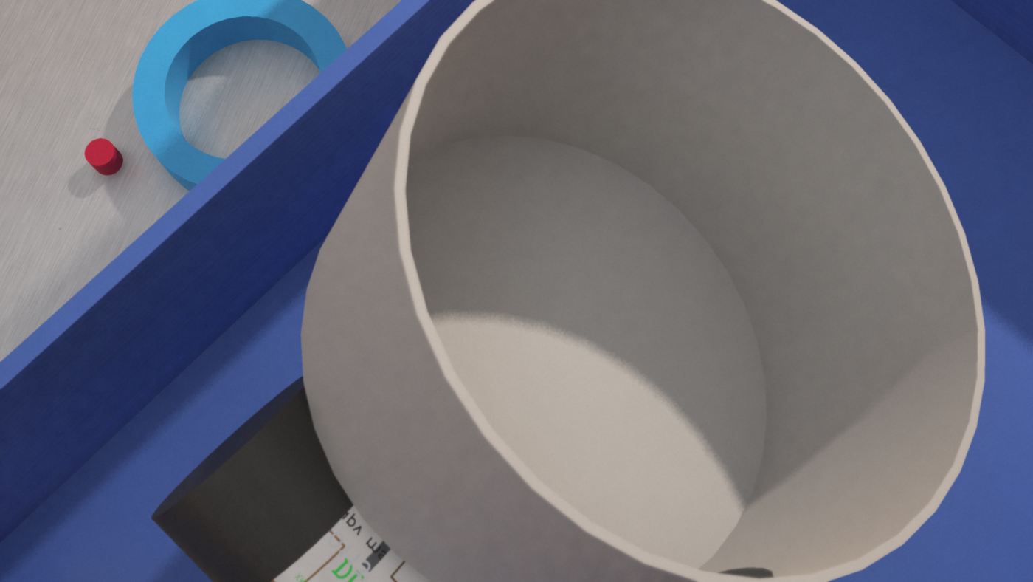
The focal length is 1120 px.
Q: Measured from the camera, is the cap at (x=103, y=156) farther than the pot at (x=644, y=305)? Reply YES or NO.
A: YES.
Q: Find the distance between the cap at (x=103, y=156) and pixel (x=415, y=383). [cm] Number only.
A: 31.9
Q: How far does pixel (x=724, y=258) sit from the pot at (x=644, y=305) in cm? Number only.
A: 4.6
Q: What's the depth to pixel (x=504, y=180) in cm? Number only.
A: 44.3
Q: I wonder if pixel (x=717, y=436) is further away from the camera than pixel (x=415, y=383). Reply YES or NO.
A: YES.
